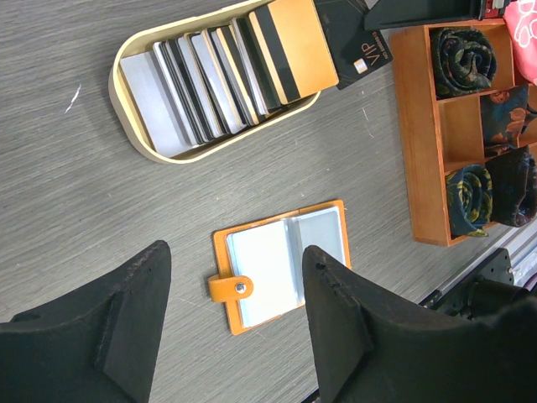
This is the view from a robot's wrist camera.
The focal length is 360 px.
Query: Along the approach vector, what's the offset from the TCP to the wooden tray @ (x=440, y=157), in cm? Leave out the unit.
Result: 22.5
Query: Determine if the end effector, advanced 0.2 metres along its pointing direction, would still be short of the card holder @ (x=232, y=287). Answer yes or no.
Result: No
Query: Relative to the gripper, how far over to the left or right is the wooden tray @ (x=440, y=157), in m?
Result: right 0.232
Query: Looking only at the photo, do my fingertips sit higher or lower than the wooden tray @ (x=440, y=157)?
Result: Lower
